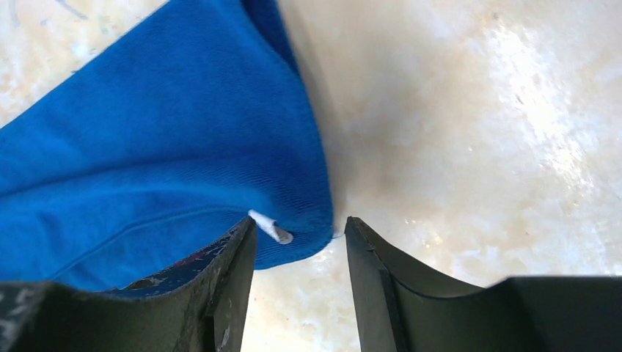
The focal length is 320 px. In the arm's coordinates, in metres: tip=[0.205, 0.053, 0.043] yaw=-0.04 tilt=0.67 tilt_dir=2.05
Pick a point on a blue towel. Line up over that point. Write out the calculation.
Blue towel: pixel (167, 143)
Where the gripper would land: (320, 203)
Offset right in the image ≈ -0.102 m
Offset up in the image ≈ 0.025 m
Image right, in the arm's axes = (cos(yaw), sin(yaw)) = (cos(-0.04), sin(-0.04)) = (0.999, -0.040)
Image up, in the arm's axes = (-sin(yaw), cos(yaw)) = (0.040, 0.999)
Move = offset right × image right + offset up × image up = -0.102 × (0.999, -0.040) + 0.025 × (0.040, 0.999) = (-0.101, 0.029) m
Target = tip + move = (0.205, 0.053) + (-0.101, 0.029) = (0.104, 0.082) m
Distance to move = √((-0.101)² + 0.029²) = 0.105 m
Lined up already (within 0.02 m)? 0.105 ≥ 0.02, so no
